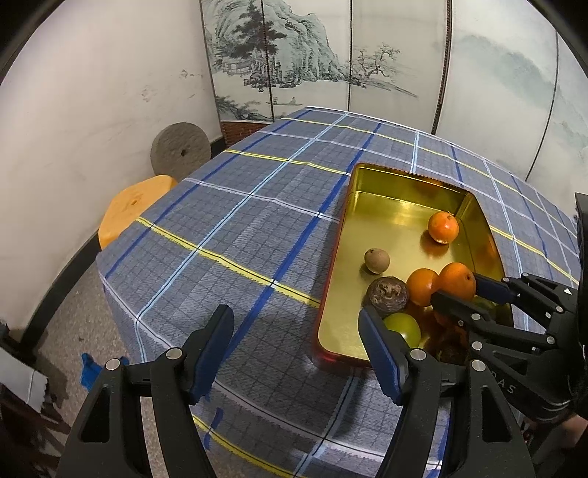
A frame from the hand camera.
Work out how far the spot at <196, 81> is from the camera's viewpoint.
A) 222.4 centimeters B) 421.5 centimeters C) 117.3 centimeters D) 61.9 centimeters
C) 117.3 centimeters
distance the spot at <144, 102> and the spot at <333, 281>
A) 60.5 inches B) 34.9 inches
A) 60.5 inches
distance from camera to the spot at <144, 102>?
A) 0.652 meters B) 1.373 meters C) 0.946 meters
C) 0.946 meters
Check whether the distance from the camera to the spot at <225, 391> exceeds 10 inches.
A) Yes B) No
B) No
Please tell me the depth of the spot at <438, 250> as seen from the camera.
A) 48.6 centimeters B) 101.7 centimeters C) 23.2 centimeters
C) 23.2 centimeters
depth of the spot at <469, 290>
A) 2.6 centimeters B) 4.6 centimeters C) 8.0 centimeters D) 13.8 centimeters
D) 13.8 centimeters
